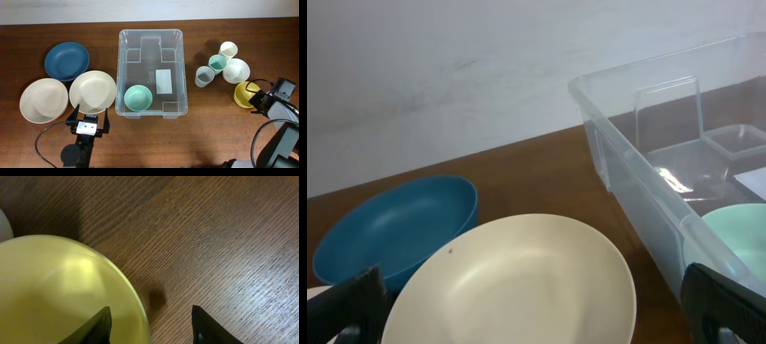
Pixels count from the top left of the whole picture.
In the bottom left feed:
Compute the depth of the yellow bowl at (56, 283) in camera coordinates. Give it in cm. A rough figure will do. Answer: 12
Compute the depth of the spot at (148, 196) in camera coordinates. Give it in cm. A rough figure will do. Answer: 13
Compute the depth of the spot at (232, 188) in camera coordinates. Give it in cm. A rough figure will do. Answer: 12
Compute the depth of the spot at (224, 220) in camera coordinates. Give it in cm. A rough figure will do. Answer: 12
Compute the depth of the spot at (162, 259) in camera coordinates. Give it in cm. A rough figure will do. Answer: 12
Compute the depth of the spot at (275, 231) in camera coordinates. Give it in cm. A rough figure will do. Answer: 12
